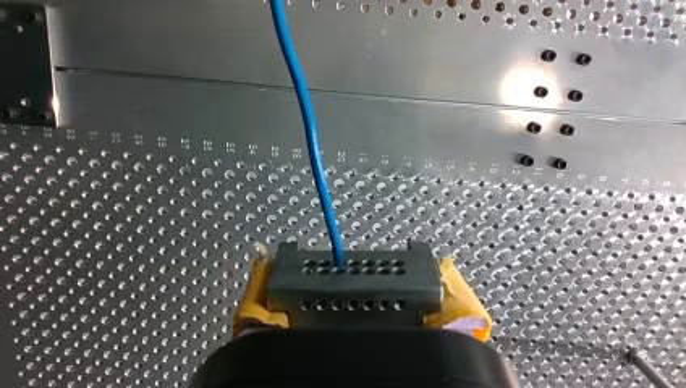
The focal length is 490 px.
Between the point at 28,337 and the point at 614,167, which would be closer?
the point at 614,167

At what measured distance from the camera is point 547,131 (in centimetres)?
43.3

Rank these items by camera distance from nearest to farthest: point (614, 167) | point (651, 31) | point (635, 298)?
point (651, 31) < point (614, 167) < point (635, 298)

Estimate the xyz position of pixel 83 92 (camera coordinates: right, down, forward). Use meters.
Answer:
(-0.225, -0.099, 0.421)

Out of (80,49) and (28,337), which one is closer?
(80,49)

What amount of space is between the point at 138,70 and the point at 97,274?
20.1cm

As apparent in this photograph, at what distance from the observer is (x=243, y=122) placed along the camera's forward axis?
429mm

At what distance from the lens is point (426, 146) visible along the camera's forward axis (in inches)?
17.19

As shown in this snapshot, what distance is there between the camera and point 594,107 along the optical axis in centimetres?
42.6

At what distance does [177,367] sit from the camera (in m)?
0.510

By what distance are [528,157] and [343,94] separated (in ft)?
0.570

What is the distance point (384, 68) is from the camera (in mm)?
415

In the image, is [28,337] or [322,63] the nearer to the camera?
[322,63]

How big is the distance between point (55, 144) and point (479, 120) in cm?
37.6

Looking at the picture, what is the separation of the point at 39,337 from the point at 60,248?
10.5cm

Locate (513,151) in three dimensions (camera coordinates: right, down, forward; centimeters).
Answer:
(15.1, -5.1, 43.8)

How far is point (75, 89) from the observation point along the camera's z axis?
42.0cm

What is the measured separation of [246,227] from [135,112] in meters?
0.140

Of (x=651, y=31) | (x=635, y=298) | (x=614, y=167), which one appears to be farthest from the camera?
(x=635, y=298)

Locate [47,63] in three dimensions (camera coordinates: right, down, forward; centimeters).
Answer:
(-24.9, -12.0, 40.9)

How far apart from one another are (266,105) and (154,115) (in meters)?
0.098

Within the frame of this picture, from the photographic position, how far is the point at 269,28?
0.405m

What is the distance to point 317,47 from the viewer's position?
41.0 cm
